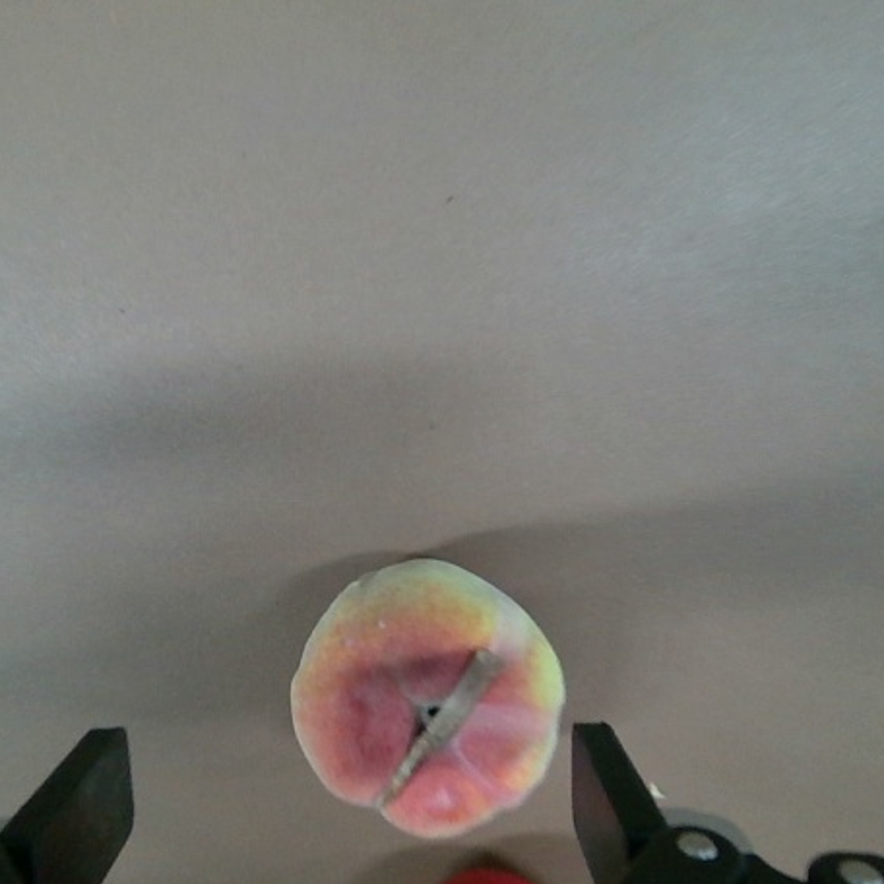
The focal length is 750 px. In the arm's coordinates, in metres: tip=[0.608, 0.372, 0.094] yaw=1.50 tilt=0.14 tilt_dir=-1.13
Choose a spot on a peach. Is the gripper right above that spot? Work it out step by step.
Peach: at (429, 687)
Going straight down, the gripper lands at: (379, 661)
Gap right in the picture: about 0.014 m
Gap up in the picture: about -0.007 m
Picture right, in the arm's axes = (cos(yaw), sin(yaw)) = (cos(1.50), sin(1.50)) = (0.071, 0.997)
Picture up, in the arm's axes = (-sin(yaw), cos(yaw)) = (-0.997, 0.071)
Move = gap right * picture right + gap up * picture up = 0.014 * (0.071, 0.997) + (-0.007) * (-0.997, 0.071) = (0.008, 0.013) m
New position = tip + move = (0.608, 0.372) + (0.008, 0.013) = (0.616, 0.385) m
Distance to move = sqrt(0.008^2 + 0.013^2) = 0.015 m
Lined up (within 0.02 m)? 0.015 < 0.02, so yes
